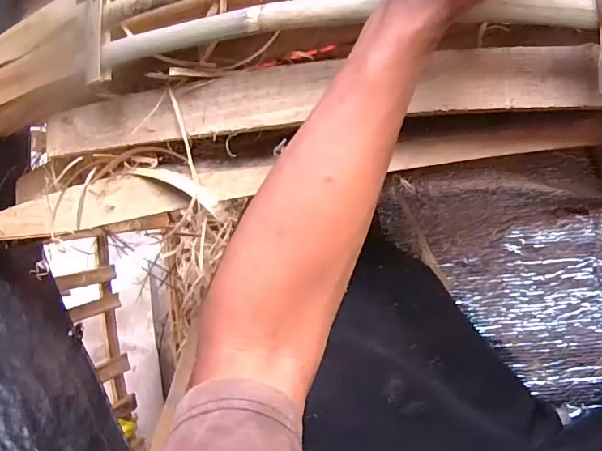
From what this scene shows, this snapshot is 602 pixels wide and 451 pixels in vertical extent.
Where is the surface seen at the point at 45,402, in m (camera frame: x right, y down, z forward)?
(-0.350, 0.206, 0.559)

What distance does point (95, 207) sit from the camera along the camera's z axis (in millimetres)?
513

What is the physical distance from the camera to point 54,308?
2.256 feet

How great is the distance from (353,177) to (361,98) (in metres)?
0.046

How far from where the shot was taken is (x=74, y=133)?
0.522m

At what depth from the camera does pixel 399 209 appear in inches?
18.71

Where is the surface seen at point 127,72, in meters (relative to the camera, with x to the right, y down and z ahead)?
(-0.187, -0.155, 0.476)

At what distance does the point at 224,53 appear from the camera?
43.7cm

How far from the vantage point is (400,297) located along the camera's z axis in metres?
0.480

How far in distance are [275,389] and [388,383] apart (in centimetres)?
21.1

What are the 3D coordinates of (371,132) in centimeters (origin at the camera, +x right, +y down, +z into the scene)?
(3.7, -5.2, 27.3)

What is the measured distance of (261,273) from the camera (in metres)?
0.264

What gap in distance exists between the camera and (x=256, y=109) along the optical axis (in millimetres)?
421

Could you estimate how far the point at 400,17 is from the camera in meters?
0.281
